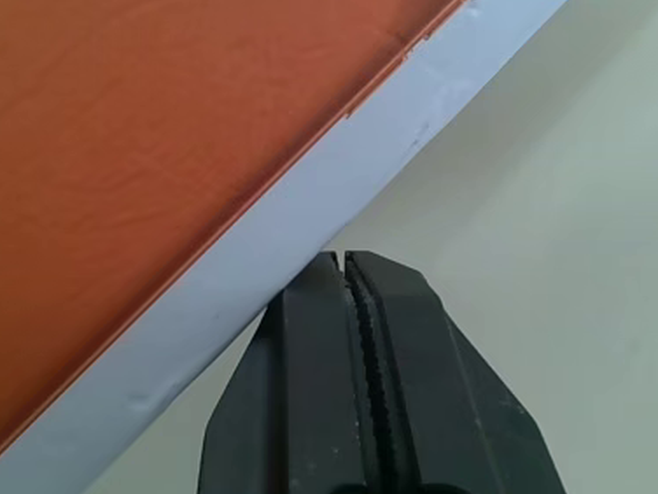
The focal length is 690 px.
> Find the distance between pixel column 212, row 352 and the camera. Give it in centimetres.
8.3 cm
> what is distance of pixel column 399, row 27 to the camera
Give it in centimetres.
9.5 cm
> Distance of pixel column 410, row 454 from the lens in centimetres?
6.3 cm
> Where along the depth axis is pixel column 230, row 7, counting from the camera in centimetres?
9.3 cm
> Depth of pixel column 65, row 445 from the viewer in centimetres?
7.7 cm
> distance from camera to pixel column 160, row 370 in centimetres?
8.0 cm
> is the camera less than 6 cm away from pixel column 368, row 137
Answer yes or no.
no
> Say how far pixel column 212, row 352 is from pixel column 368, row 137. Give it in centimetres.
3.2 cm
